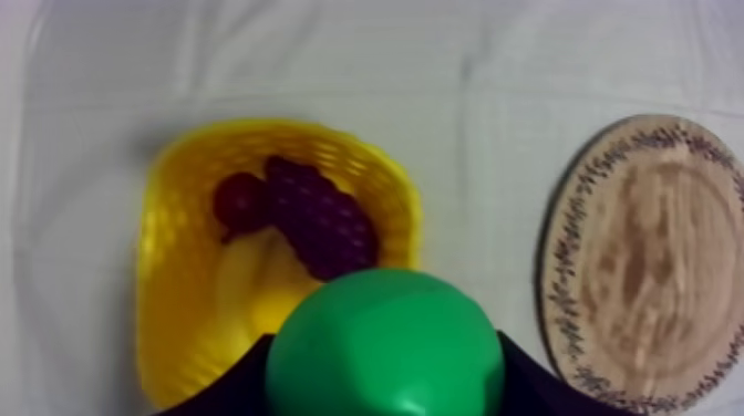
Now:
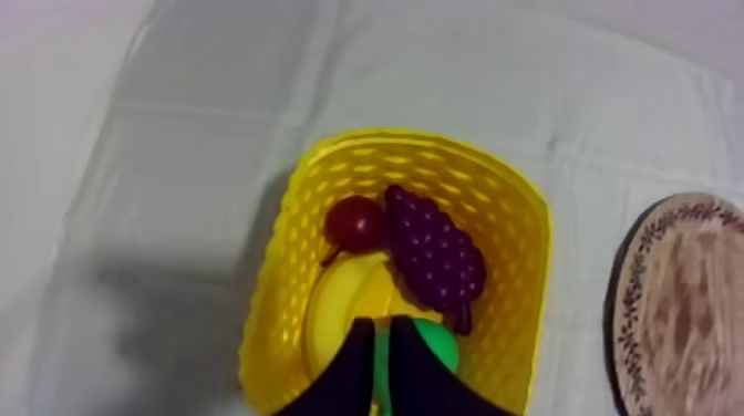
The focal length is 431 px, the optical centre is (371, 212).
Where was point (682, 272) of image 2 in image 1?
[636, 212]
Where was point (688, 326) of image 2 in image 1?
[640, 274]
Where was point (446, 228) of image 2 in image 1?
[326, 199]
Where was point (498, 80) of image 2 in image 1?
out of view
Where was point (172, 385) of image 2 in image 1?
[123, 367]
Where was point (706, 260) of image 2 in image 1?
[668, 196]
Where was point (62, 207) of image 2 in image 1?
[2, 219]
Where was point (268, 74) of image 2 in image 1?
[152, 37]
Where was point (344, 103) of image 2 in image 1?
[228, 55]
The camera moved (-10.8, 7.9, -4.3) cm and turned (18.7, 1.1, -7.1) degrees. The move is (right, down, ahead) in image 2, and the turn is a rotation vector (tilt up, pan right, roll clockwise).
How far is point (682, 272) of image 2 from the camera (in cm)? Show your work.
Match in image 1: (636, 212)
Lens distortion: too large to triangulate
Estimated depth ≈ 38.2 cm
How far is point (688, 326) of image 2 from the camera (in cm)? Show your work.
Match in image 1: (640, 274)
Lens distortion: too large to triangulate
Estimated depth ≈ 35.7 cm
